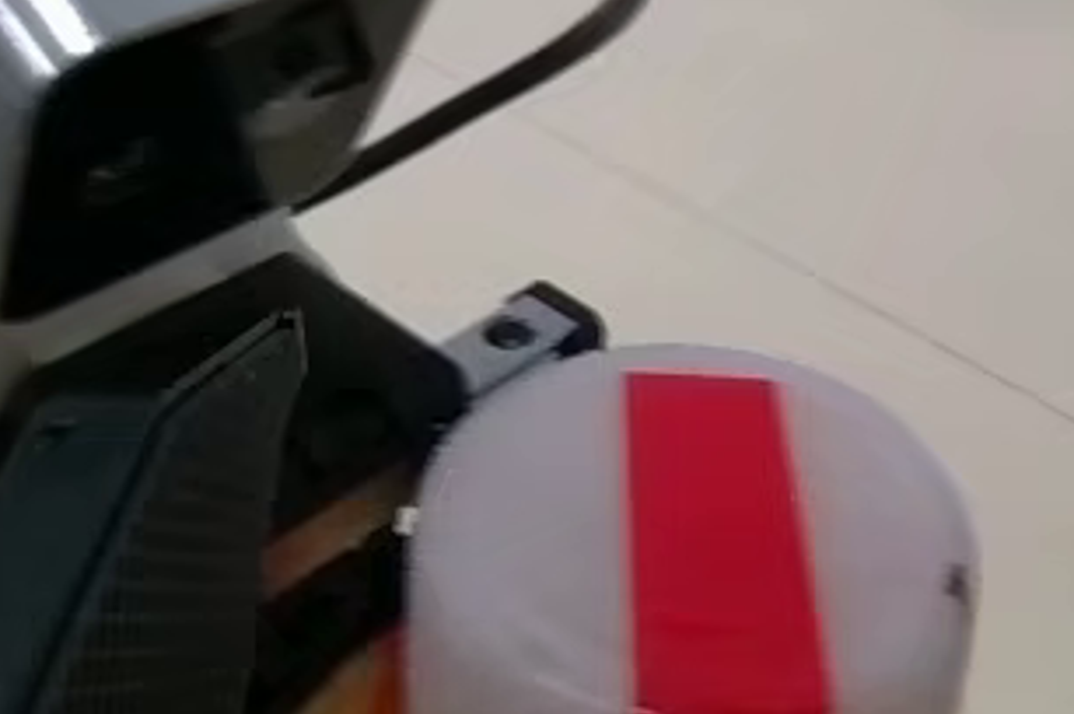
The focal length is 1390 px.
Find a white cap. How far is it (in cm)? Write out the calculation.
Location: (697, 568)
Endpoints: (415, 602), (961, 688)
Apparent size = √((961 − 415)² + (688 − 602)²) = 553 px
True size ≈ 4.0 cm
Depth = focal length × true size / apparent size = 1390 × 4.0 / 553 = 10.1 cm
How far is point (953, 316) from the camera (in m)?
0.393
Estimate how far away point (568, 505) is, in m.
0.104
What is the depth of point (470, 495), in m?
0.106
